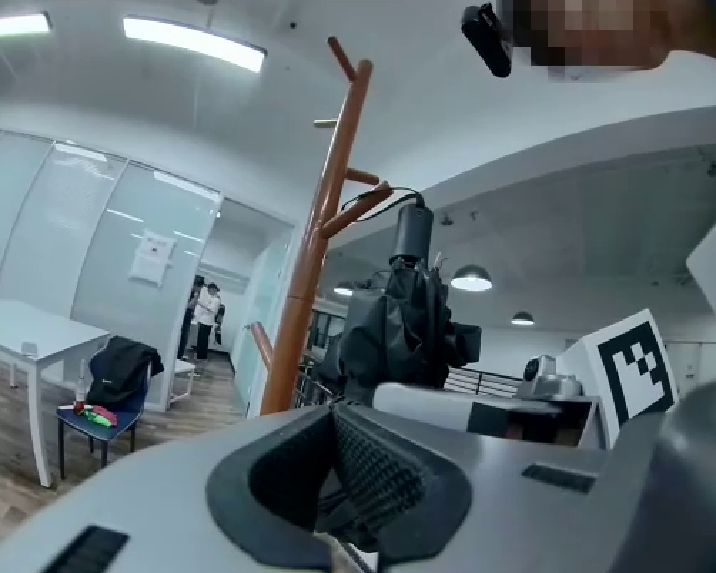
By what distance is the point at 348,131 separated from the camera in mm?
286

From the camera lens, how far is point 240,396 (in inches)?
92.26

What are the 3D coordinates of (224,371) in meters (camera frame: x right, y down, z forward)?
(-2.469, 1.587, 3.369)

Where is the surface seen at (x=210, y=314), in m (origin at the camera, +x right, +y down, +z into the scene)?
(-2.994, 0.545, 3.746)

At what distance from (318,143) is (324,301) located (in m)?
3.771

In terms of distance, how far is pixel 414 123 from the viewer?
165.1 centimetres

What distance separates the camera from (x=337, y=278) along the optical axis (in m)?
5.571

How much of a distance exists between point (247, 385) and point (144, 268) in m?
1.739

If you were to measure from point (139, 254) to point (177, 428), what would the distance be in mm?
1735

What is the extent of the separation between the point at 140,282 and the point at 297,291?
235.4 cm

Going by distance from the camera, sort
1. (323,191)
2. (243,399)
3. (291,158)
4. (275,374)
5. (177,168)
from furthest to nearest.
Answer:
1. (291,158)
2. (243,399)
3. (177,168)
4. (323,191)
5. (275,374)

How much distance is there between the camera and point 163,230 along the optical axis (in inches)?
64.32

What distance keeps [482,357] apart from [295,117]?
668.0cm

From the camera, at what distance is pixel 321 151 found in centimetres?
271.2

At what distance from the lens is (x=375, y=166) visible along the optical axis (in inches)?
76.83

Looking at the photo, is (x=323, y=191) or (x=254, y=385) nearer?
(x=323, y=191)

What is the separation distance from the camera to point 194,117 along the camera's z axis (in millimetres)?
1777

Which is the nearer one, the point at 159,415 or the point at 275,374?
the point at 275,374

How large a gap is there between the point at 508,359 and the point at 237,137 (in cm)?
708.9

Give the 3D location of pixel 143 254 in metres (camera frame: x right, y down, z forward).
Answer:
(-2.069, -0.354, 1.497)

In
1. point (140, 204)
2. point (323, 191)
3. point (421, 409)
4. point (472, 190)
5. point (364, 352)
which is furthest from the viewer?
point (140, 204)

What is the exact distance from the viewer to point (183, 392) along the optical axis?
189.6cm

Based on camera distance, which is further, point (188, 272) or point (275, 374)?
point (188, 272)
